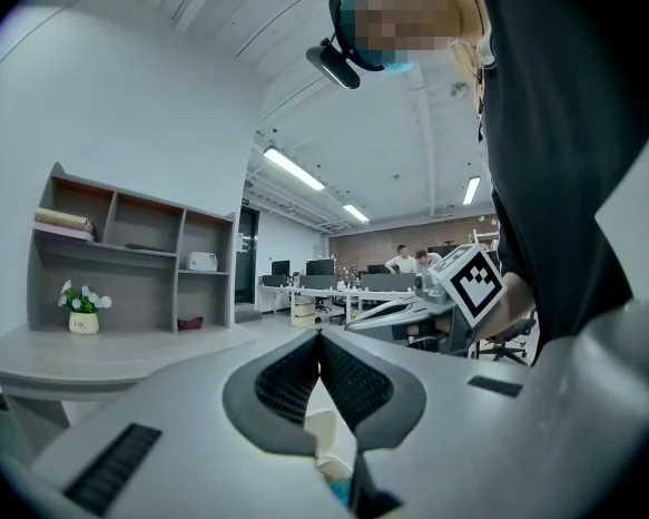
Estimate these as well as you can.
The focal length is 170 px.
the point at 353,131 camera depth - 6.5 feet
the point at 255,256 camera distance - 13.3 feet
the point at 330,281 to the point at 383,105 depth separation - 4.6 feet
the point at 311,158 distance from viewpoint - 8.4 feet
